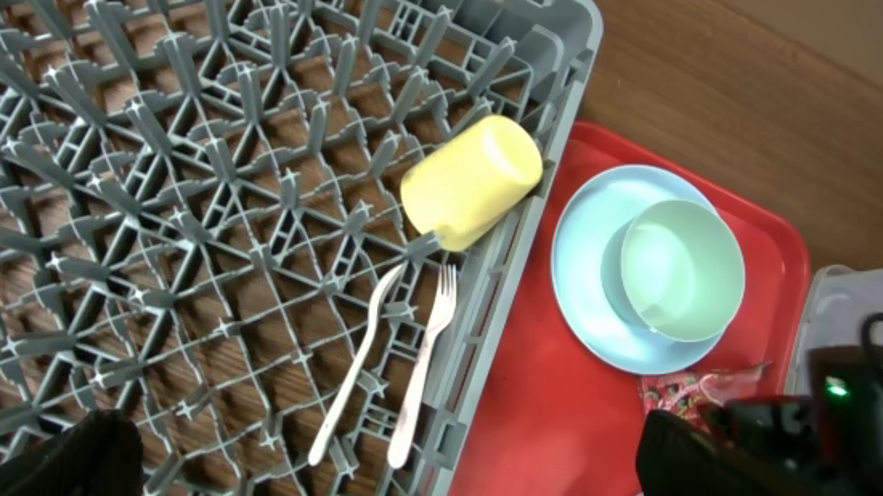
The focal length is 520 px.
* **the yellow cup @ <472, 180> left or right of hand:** Right.
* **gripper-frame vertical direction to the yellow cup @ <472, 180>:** Down.
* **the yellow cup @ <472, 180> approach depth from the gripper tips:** 268 mm.
